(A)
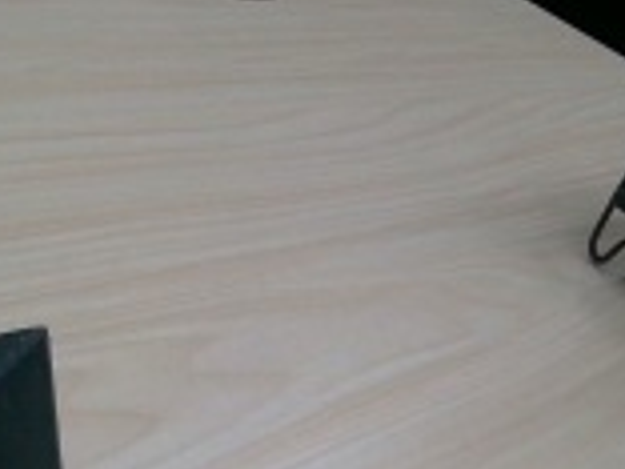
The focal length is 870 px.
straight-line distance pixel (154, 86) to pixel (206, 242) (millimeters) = 110
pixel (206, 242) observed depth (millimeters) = 285
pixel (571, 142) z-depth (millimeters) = 441
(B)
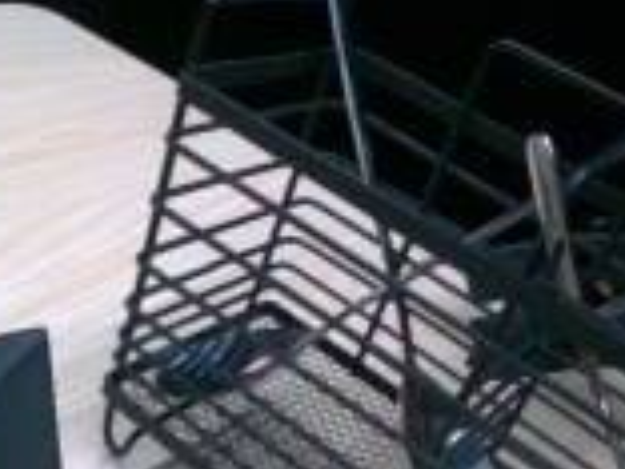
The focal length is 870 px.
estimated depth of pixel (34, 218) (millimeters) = 383
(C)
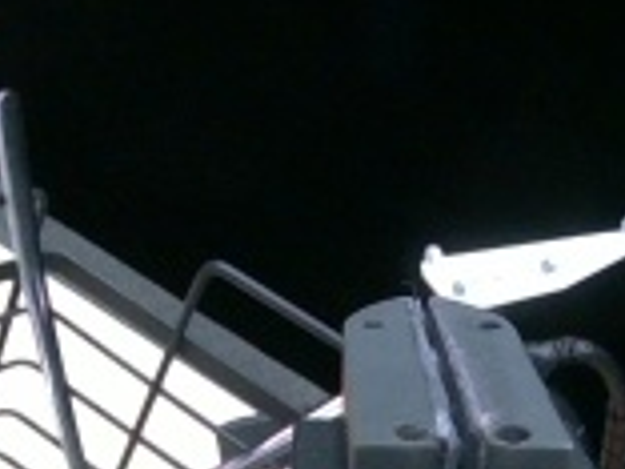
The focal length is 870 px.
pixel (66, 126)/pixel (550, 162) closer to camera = pixel (550, 162)
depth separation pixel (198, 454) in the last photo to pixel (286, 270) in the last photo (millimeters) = 999
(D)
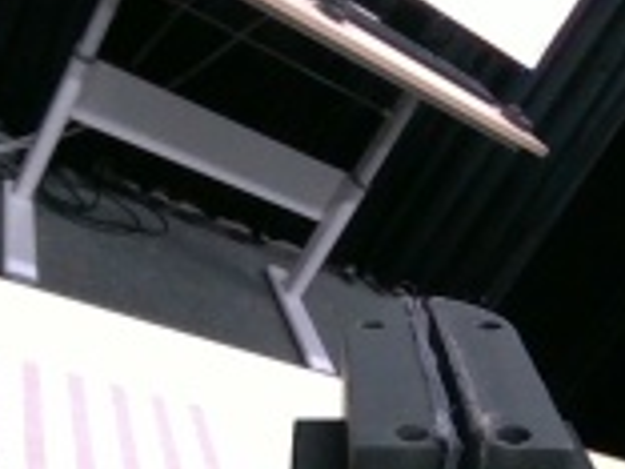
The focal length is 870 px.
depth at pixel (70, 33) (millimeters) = 2237
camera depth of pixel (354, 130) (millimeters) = 2397
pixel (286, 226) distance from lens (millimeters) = 2725
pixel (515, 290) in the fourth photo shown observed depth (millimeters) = 1735
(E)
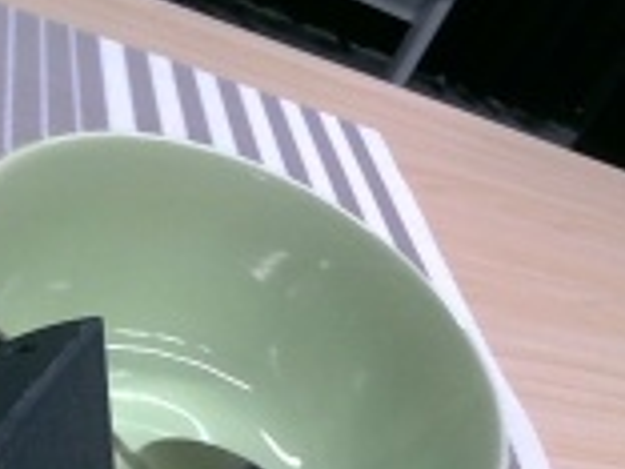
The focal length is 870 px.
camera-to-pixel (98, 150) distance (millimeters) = 203
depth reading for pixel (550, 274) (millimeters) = 432
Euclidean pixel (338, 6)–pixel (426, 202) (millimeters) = 2232
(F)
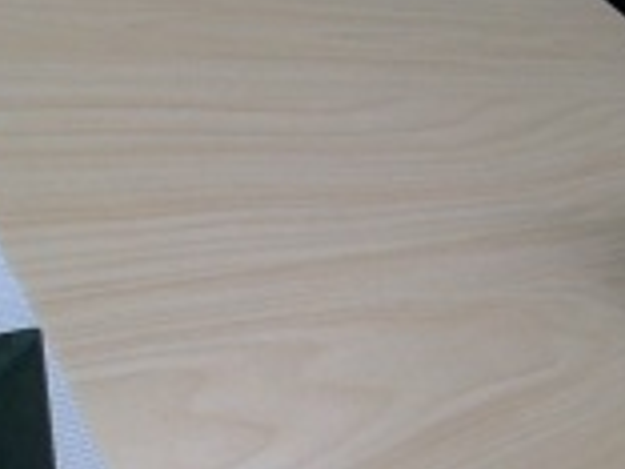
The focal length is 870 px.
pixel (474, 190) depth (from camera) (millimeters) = 351
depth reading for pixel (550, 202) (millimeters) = 368
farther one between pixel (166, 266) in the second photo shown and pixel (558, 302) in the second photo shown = pixel (166, 266) in the second photo shown
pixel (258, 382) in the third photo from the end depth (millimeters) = 529
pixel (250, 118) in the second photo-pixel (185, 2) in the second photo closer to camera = pixel (250, 118) in the second photo
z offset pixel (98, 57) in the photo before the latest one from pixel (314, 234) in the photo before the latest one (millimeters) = 153
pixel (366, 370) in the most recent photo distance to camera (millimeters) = 248
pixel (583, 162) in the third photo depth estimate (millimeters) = 1159
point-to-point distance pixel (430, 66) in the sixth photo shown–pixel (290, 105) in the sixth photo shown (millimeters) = 110
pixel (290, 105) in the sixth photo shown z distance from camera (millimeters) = 345
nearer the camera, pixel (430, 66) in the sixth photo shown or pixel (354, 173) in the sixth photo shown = pixel (354, 173) in the sixth photo shown
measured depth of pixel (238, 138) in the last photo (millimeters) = 314
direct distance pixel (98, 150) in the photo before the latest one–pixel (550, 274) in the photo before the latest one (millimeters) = 287
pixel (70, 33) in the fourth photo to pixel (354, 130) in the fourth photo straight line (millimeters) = 765
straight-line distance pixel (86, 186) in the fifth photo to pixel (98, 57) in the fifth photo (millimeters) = 197
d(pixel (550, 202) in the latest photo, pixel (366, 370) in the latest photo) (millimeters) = 157
